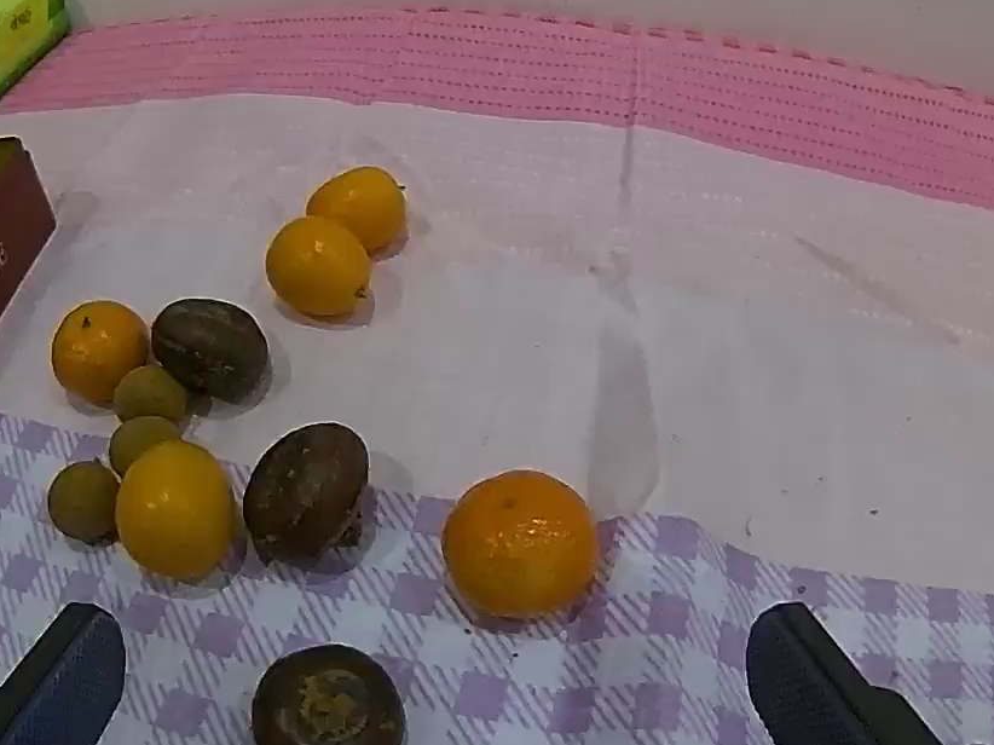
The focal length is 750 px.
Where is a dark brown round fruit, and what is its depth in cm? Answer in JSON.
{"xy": [208, 345], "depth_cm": 23.7}
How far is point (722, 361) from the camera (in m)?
0.26
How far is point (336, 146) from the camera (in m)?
0.36
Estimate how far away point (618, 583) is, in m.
0.20
